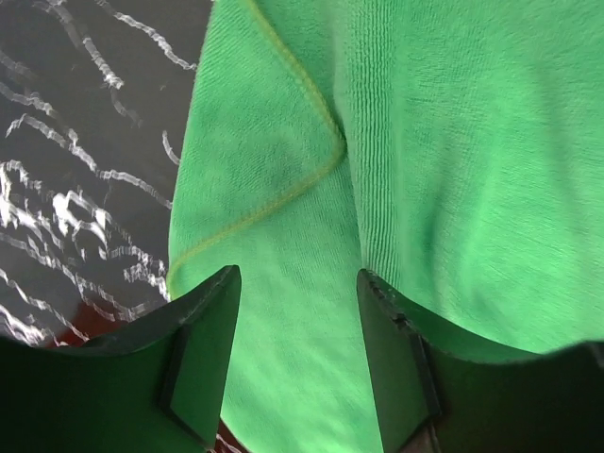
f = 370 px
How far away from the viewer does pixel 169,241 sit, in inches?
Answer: Maybe 7.4 inches.
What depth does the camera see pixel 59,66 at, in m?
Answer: Close to 0.185 meters.
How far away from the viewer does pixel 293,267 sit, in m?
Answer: Approximately 0.176 meters.
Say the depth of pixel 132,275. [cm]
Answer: The depth is 22.1 centimeters.
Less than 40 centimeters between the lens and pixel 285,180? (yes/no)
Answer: Yes
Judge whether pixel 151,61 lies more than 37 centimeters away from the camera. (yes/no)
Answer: No
